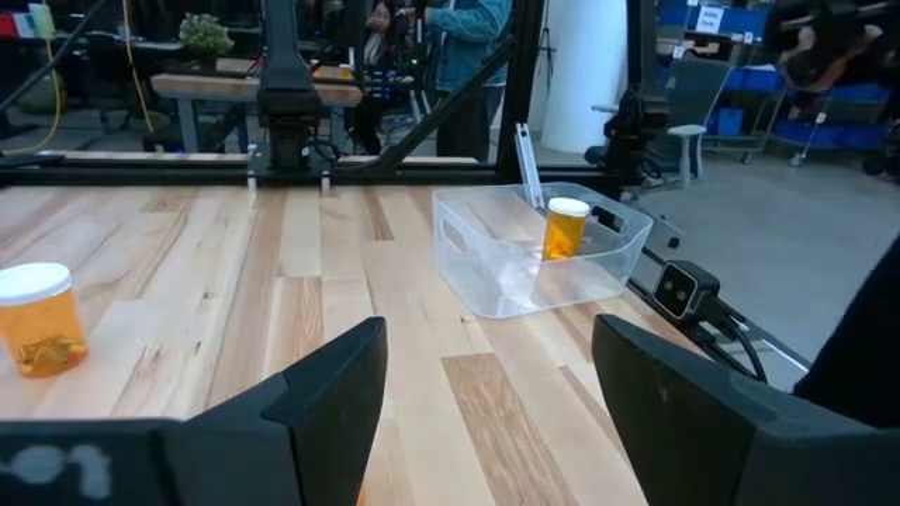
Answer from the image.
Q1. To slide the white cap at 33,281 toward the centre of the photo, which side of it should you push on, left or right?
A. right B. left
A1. B.

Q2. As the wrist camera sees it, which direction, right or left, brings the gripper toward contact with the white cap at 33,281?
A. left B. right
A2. A.

